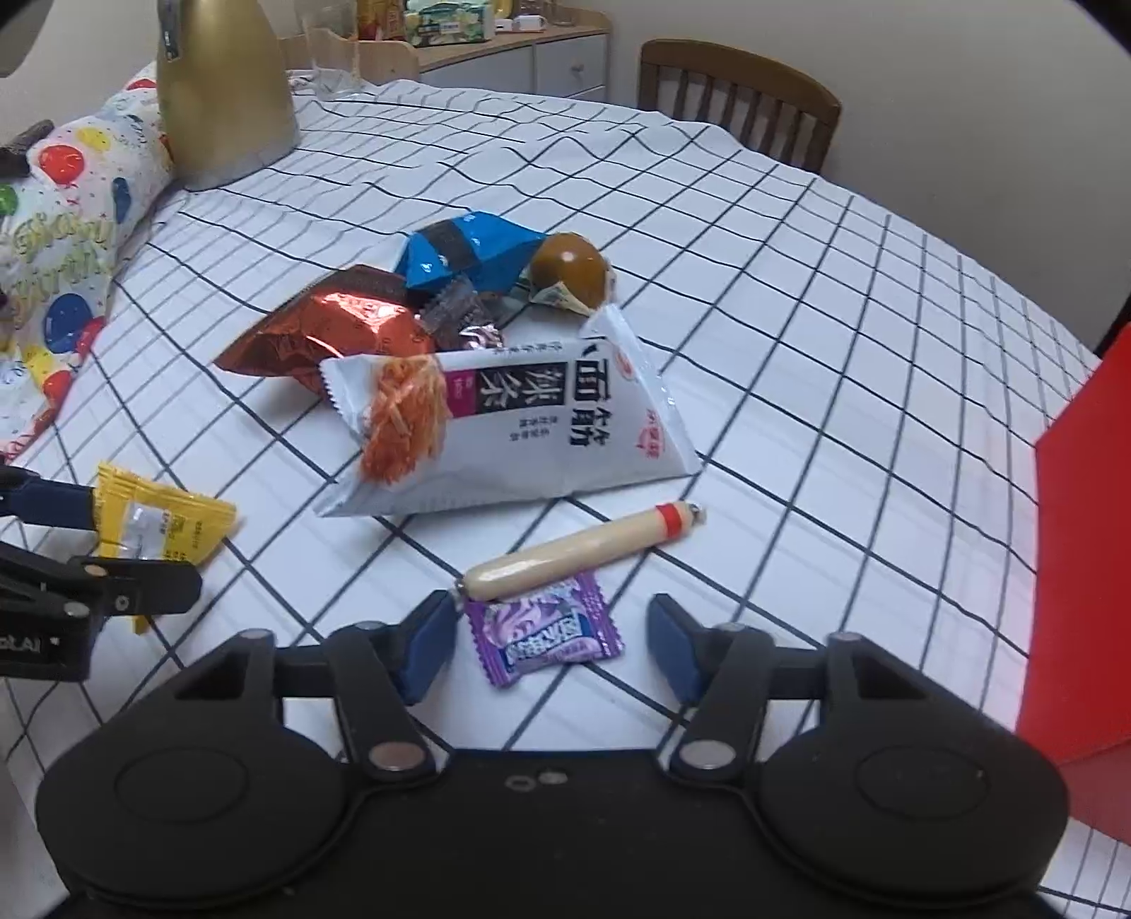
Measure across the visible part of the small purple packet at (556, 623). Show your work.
Physical span ≈ 4.2 cm
Opposite edges: (476, 646), (607, 610)
Span in pixels = √((607 − 476)² + (646 − 610)²) = 136 px
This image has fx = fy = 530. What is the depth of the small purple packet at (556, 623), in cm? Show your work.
Depth = focal length × physical span ÷ span in pixels = 530 × 4.2 ÷ 136 = 16.4 cm
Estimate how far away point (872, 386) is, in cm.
22.9
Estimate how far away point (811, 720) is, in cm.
13.6
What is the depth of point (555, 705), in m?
0.148
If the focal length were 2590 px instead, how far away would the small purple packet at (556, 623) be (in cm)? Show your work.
Depth = focal length × physical span ÷ span in pixels = 2590 × 4.2 ÷ 136 = 80.0 cm
